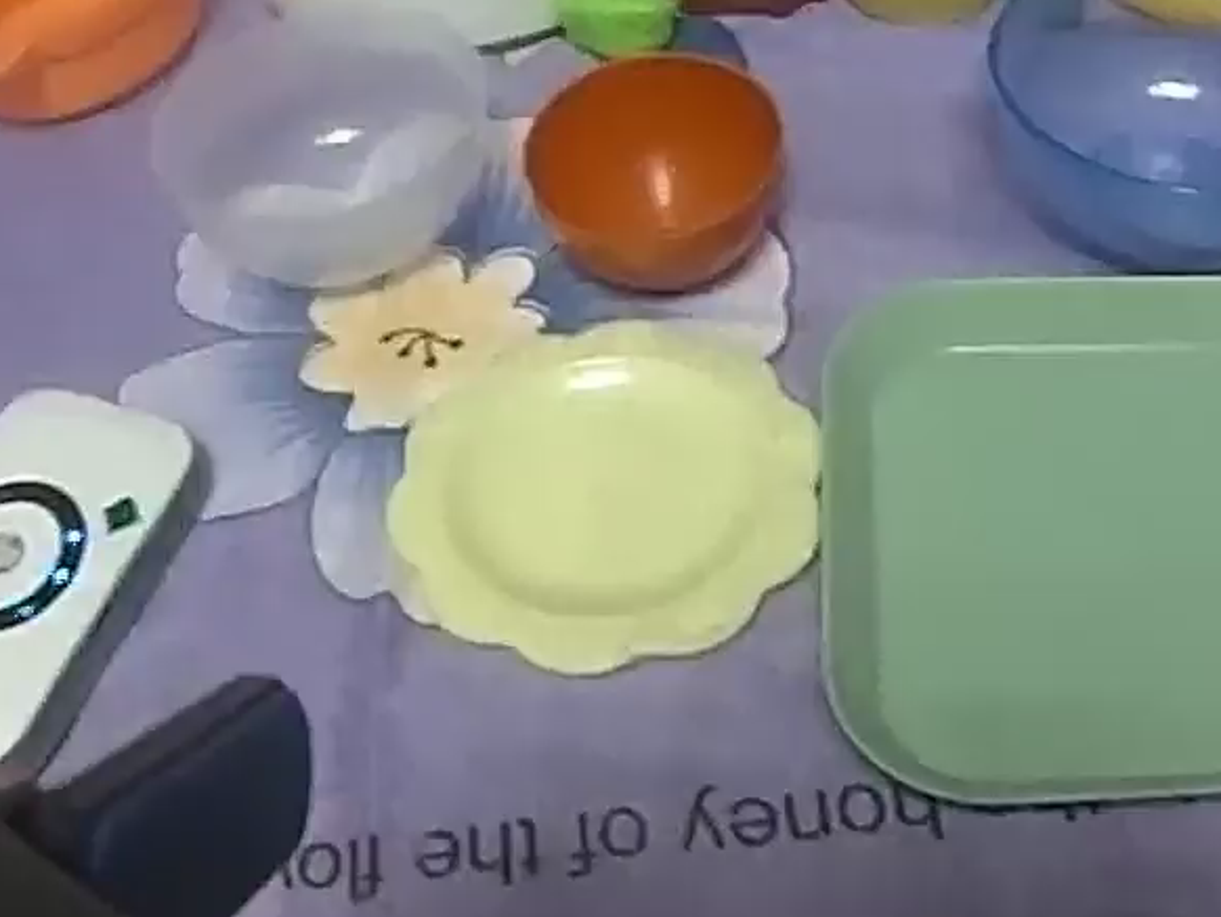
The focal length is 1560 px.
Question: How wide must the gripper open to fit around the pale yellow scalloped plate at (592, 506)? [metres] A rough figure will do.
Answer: Roughly 0.10 m.

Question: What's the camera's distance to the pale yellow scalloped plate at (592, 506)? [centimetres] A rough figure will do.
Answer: Depth: 34 cm.

